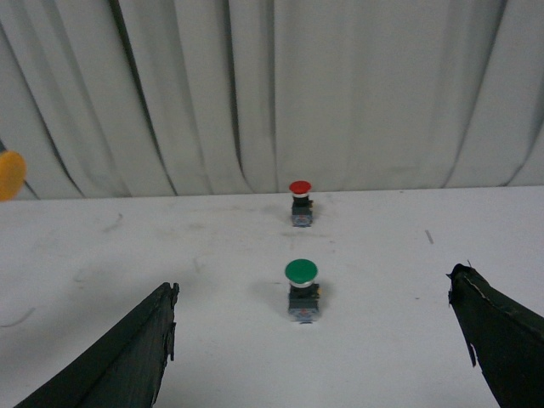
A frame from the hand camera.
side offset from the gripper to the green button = Right: 2.5 cm.
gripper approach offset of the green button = 23.0 cm.
